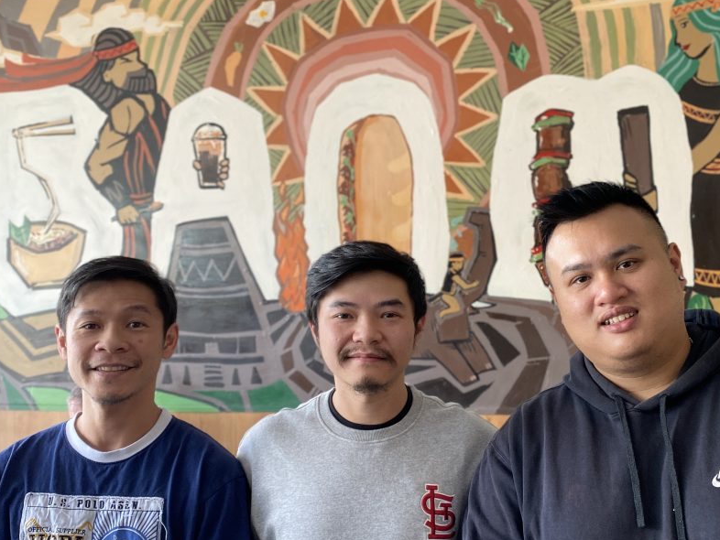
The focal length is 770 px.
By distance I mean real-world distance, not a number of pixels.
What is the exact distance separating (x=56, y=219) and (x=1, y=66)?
0.67 m

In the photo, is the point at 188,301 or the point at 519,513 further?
the point at 188,301

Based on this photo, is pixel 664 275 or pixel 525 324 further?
pixel 525 324

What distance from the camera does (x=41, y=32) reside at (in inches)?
127

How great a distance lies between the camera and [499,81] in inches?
111

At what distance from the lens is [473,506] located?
1330mm

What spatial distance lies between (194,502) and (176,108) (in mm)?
1993

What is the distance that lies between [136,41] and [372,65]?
3.11ft

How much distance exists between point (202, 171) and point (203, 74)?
0.38 m

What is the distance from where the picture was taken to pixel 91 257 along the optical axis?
309 cm

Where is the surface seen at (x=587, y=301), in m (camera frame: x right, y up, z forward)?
(0.37, -0.05, 1.24)

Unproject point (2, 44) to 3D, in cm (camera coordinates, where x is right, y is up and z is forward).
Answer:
(-143, 91, 326)

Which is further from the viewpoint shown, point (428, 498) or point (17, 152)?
point (17, 152)

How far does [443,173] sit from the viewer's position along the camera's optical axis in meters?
2.85

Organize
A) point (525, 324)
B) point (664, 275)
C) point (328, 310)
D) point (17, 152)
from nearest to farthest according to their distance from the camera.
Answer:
1. point (664, 275)
2. point (328, 310)
3. point (525, 324)
4. point (17, 152)

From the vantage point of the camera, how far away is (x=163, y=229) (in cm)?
306

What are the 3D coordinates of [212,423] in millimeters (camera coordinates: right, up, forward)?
(-549, -578, 2946)

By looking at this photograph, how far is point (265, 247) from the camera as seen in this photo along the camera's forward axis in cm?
297

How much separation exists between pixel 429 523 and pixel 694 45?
2085 millimetres

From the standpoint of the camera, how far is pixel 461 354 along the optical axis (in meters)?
2.78

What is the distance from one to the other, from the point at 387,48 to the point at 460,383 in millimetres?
1278

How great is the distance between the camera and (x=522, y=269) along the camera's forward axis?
9.06 ft

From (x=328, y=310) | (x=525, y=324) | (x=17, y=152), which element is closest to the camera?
(x=328, y=310)
